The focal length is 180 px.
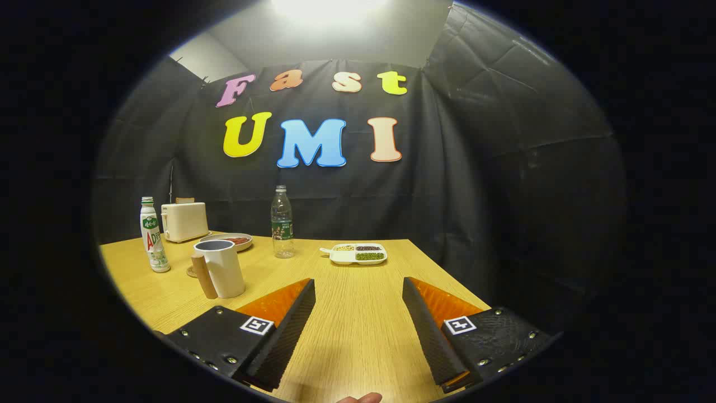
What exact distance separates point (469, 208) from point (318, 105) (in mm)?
953

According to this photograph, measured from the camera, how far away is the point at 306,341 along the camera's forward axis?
0.15 m

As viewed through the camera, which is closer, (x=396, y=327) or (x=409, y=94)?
(x=396, y=327)

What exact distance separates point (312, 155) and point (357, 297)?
76.0cm

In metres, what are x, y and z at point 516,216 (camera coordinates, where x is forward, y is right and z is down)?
(0.498, 0.556, 0.032)

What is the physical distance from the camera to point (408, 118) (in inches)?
33.39

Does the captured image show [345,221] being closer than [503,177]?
No

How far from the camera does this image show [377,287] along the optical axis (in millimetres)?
304

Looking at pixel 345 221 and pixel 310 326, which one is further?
pixel 345 221

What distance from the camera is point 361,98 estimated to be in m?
0.83

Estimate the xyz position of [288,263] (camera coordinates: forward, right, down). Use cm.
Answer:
(41.8, -19.2, 16.1)

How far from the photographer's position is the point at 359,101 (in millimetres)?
835

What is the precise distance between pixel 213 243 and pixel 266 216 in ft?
1.94

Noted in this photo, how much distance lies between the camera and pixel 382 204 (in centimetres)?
86.7

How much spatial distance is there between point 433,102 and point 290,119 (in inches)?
30.97

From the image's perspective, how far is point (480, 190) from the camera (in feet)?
2.23

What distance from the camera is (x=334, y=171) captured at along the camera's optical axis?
0.84 m

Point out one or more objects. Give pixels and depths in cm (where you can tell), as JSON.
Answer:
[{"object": "wooden table", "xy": [358, 336], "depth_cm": 16.9}, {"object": "plate", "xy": [226, 240]}, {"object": "white cup", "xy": [221, 267], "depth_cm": 21.3}, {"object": "cream toaster", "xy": [184, 220]}, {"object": "clear plastic bottle", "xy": [282, 223]}, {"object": "white bottle", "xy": [154, 235]}]
